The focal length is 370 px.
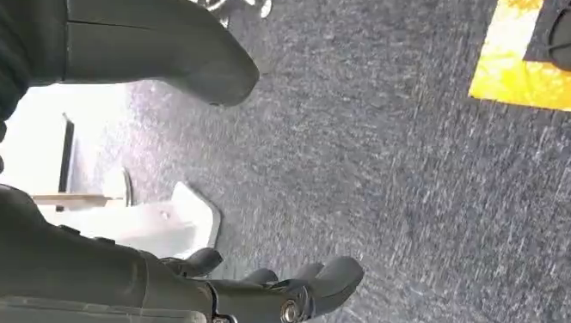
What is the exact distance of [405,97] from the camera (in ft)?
2.444

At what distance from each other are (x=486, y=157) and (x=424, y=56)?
225mm

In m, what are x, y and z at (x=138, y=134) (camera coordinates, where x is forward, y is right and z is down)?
(1.778, -0.721, -0.132)

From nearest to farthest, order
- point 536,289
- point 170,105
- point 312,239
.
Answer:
point 536,289
point 312,239
point 170,105

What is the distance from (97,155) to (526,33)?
89.46 inches

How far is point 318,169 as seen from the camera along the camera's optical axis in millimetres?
897

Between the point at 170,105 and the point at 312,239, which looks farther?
the point at 170,105

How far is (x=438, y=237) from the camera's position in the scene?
2.202 ft

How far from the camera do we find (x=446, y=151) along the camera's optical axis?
67.7cm

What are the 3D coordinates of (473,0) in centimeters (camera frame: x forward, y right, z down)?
(66.7, 31.9, -27.4)

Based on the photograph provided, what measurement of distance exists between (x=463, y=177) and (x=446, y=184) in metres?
0.032

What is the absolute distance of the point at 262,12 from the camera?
3.611 feet

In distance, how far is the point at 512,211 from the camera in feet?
1.939

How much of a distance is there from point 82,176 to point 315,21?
7.131ft

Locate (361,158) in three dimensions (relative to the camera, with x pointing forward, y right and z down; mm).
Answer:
(808, 160, -5)

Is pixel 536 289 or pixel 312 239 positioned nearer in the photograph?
pixel 536 289

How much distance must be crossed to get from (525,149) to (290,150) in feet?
1.715

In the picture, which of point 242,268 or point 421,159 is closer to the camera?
point 421,159

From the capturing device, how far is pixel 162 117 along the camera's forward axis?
1.577 m

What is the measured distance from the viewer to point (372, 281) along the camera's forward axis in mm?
755

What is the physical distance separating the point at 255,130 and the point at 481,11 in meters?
0.620

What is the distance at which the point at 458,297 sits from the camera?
2.081 feet

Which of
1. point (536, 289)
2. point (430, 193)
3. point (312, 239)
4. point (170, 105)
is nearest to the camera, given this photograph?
point (536, 289)
